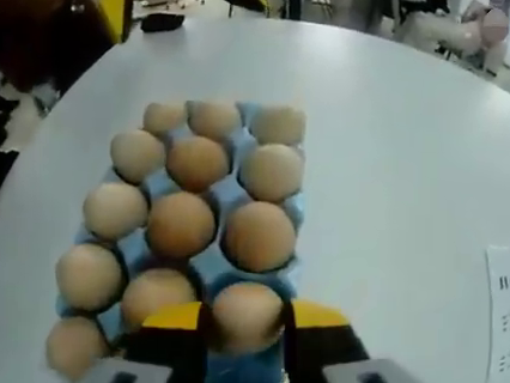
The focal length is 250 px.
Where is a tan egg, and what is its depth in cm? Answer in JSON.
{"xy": [260, 233], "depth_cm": 12.8}
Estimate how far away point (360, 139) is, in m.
0.23
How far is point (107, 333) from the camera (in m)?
0.11
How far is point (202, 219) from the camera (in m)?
0.14
